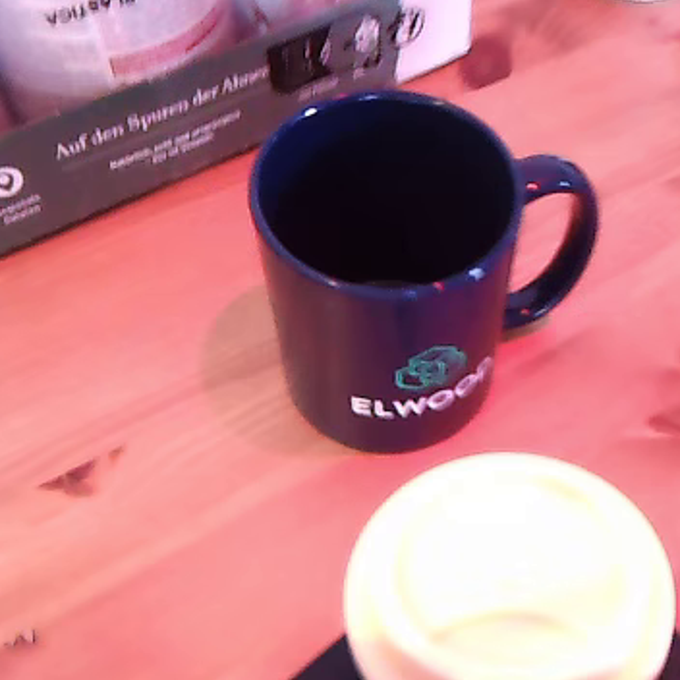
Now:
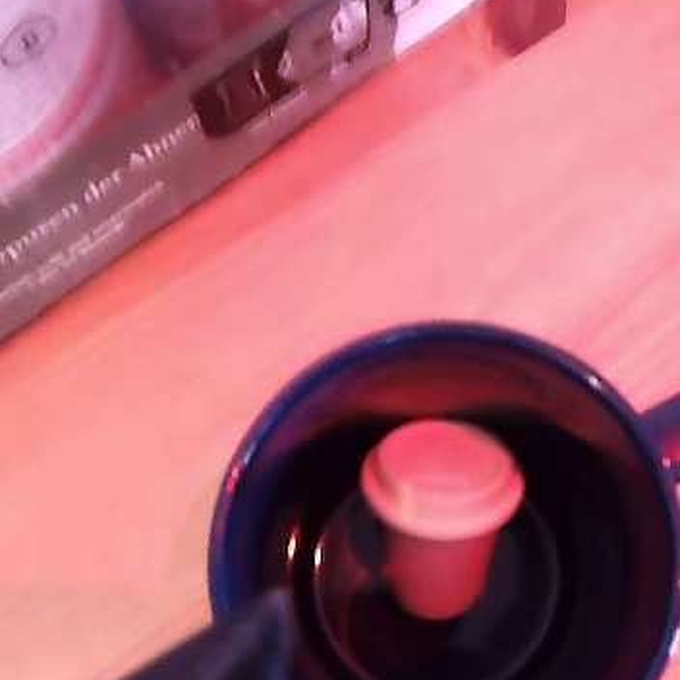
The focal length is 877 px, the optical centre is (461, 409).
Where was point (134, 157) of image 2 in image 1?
[227, 82]
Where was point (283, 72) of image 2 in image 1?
[323, 58]
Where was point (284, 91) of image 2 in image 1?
[323, 74]
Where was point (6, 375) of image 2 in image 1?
[117, 226]
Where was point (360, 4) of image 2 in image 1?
[375, 25]
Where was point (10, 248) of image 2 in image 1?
[144, 119]
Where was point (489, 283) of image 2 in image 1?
hidden
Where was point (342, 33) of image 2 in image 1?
[362, 44]
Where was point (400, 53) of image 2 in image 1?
[400, 77]
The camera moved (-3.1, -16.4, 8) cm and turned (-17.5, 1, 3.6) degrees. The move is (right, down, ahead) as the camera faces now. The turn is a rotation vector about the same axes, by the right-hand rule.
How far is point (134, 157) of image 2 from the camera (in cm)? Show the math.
Match in image 1: (227, 82)
Lens distortion: small
Without the rotation = (227, 82) rotated by (17.5, -1, -3.6) degrees = (132, -257)
Shift in y = -257 - 157 = -414 px
Pixels from centre = -257 - 409 = -666 px
Depth = (focal length * move down - pixels from centre * move ahead) / shift = (877 * (-16.4) - (-666) * 8) / (-414) = (-14382.8 - (-5328)) / (-414) = -9054.8 / (-414) = 21.9 cm
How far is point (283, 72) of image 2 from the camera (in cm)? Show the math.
Match in image 1: (323, 58)
Lens distortion: small
Without the rotation = (323, 58) rotated by (17.5, -1, -3.6) degrees = (242, -298)
Shift in y = -298 - 72 = -370 px
Pixels from centre = -298 - 409 = -707 px
Depth = (focal length * move down - pixels from centre * move ahead) / shift = (877 * (-16.4) - (-707) * 8) / (-370) = (-14382.8 - (-5656)) / (-370) = -8726.8 / (-370) = 23.6 cm
